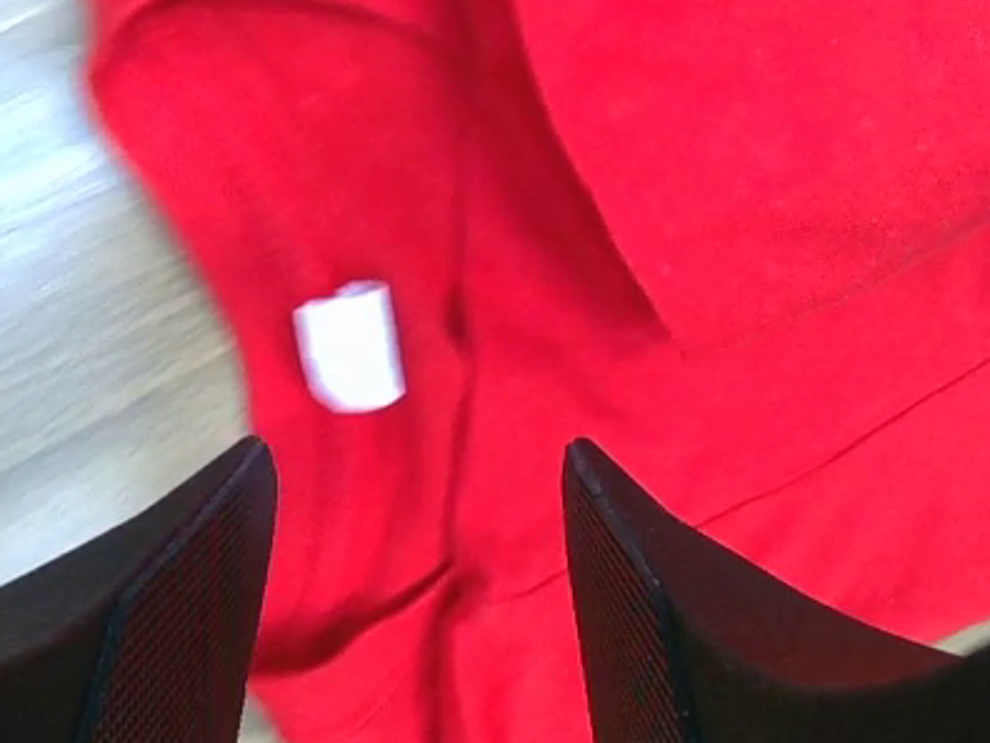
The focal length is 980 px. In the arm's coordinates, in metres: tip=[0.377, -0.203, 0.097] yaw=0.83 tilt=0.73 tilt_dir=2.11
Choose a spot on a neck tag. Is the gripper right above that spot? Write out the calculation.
Neck tag: at (351, 348)
Spot straight below the gripper: (350, 375)
Offset right in the image ≈ 0.000 m
Offset up in the image ≈ 0.006 m
Image right, in the arm's axes = (cos(yaw), sin(yaw)) = (cos(0.83), sin(0.83)) = (0.675, 0.738)
Image up, in the arm's axes = (-sin(yaw), cos(yaw)) = (-0.738, 0.675)
Move = offset right × image right + offset up × image up = 0.000 × (0.675, 0.738) + 0.006 × (-0.738, 0.675) = (-0.004, 0.004) m
Goal = tip + move = (0.377, -0.203) + (-0.004, 0.004) = (0.373, -0.199) m
Length of the move = √((-0.004)² + 0.004²) = 0.006 m
Lined up (within 0.02 m)? 0.006 < 0.02, so yes
